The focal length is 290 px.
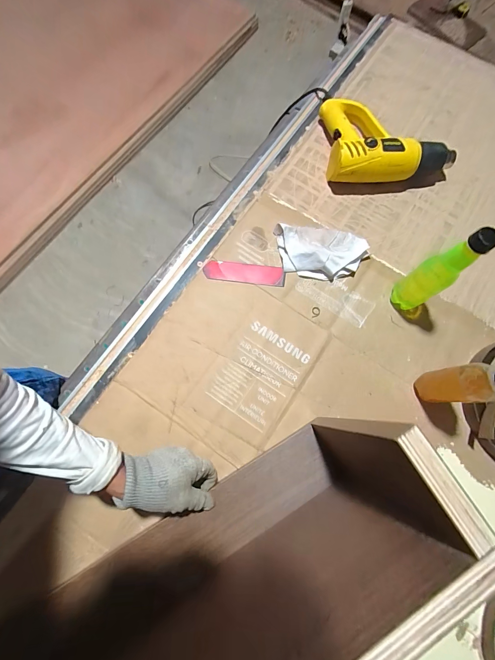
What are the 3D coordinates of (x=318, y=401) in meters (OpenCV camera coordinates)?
(0.121, 0.124, 0.501)

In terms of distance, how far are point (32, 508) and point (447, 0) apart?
2510 millimetres

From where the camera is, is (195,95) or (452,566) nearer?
(452,566)

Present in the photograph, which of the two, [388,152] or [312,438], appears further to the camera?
[388,152]

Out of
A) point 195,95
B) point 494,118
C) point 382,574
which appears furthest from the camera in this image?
point 195,95

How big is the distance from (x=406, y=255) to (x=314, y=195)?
0.220 meters

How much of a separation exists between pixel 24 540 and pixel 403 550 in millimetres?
522

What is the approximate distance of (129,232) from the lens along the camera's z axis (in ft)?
4.416

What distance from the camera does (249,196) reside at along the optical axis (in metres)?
0.626

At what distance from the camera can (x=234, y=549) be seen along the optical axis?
16.63 inches

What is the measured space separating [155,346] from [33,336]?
0.968 metres

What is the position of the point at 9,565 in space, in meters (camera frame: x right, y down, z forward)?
(-0.349, 0.346, 0.420)

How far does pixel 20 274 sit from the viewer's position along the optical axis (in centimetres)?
128.5

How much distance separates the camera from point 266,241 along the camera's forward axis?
575mm

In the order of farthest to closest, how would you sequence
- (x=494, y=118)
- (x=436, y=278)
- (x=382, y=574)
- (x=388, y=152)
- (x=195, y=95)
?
1. (x=195, y=95)
2. (x=494, y=118)
3. (x=388, y=152)
4. (x=436, y=278)
5. (x=382, y=574)

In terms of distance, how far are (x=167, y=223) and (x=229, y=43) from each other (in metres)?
1.092

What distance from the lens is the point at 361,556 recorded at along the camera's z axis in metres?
0.268

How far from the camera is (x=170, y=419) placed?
0.492 meters

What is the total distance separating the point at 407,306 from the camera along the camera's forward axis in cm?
53.7

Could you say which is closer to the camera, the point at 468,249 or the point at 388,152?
the point at 468,249

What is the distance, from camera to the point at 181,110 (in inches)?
60.79

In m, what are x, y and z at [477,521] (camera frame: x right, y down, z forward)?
(0.162, 0.135, 0.204)

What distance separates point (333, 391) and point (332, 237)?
0.928ft
